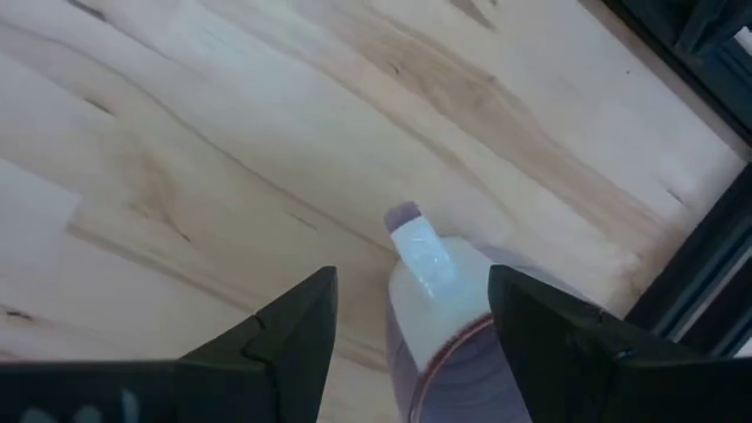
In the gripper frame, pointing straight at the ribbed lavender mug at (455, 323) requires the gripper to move down.
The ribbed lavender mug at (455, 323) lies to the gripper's right.
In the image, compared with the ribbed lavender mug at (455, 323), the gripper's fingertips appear higher.
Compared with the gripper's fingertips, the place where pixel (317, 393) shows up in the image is lower.
